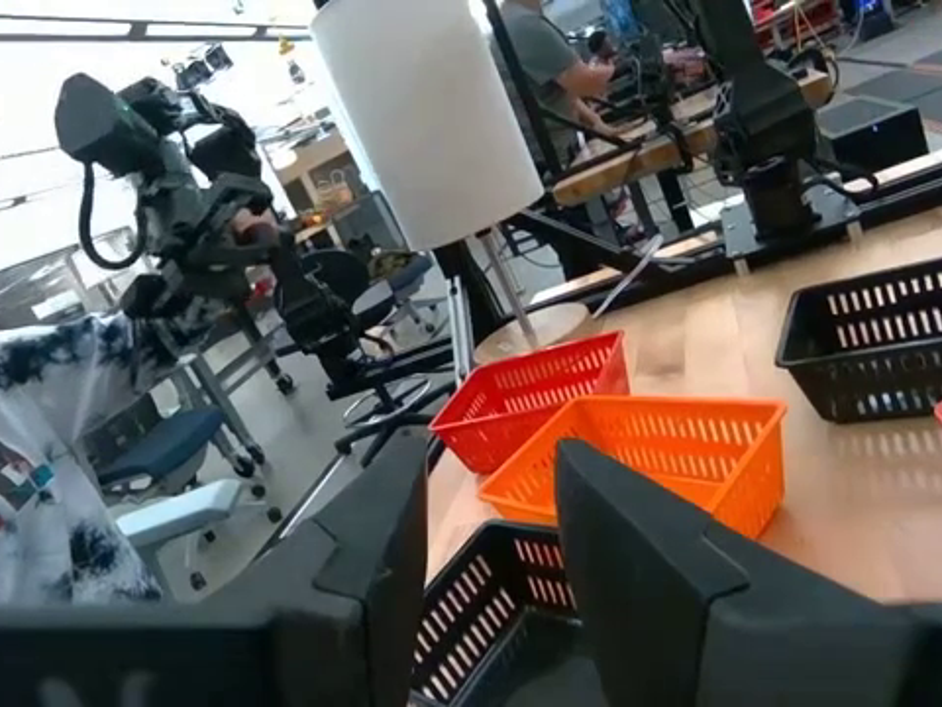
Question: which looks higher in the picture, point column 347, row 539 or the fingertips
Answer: the fingertips

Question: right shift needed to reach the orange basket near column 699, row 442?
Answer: yep

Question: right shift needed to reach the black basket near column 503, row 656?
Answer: yep

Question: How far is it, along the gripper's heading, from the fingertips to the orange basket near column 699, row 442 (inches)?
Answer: 9 inches

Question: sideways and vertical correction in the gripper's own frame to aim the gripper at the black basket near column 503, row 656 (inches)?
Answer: right: 1 inch and down: 9 inches

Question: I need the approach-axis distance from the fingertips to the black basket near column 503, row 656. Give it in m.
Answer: 0.17 metres

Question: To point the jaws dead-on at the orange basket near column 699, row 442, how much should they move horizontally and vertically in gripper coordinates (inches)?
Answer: right: 6 inches and down: 5 inches

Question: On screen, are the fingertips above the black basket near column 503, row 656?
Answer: yep

